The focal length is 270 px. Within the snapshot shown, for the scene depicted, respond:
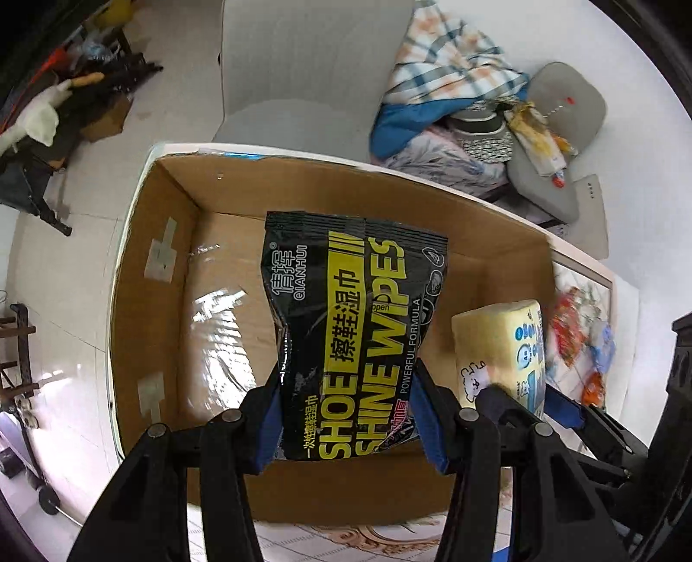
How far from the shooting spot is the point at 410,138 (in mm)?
671

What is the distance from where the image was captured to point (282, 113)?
0.529 meters

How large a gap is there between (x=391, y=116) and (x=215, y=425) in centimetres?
76.2

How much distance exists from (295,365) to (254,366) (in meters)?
0.168

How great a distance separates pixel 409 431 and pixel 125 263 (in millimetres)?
198

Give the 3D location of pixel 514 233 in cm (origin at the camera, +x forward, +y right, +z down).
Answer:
(19.6, 14.6, -5.3)

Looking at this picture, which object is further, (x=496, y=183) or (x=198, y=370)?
(x=496, y=183)

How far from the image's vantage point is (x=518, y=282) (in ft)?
0.727

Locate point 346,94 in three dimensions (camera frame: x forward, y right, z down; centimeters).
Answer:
(48.8, -0.5, -46.5)

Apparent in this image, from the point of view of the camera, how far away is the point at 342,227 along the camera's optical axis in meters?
0.098

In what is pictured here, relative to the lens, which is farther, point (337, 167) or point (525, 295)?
point (525, 295)

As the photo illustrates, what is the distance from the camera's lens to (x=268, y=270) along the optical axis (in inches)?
3.52

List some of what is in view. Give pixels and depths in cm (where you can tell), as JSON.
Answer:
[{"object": "tissue pack", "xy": [502, 342]}, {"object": "open cardboard box", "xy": [169, 242], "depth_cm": 18.4}]

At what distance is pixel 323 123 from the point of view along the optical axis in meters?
0.550

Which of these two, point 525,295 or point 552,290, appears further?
point 525,295

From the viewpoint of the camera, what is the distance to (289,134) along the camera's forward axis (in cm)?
53.3

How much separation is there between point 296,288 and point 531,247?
22.7 cm

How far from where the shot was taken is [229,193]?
0.190 meters
